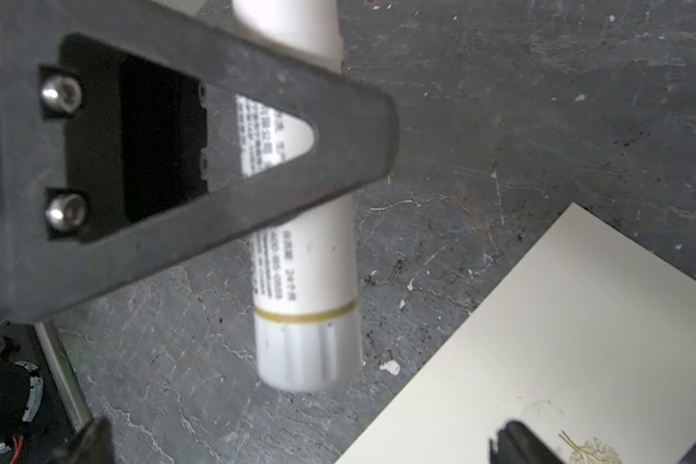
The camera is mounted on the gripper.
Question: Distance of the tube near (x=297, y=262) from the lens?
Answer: 9.9 centimeters

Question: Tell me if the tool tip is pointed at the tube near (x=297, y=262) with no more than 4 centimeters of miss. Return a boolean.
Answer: true

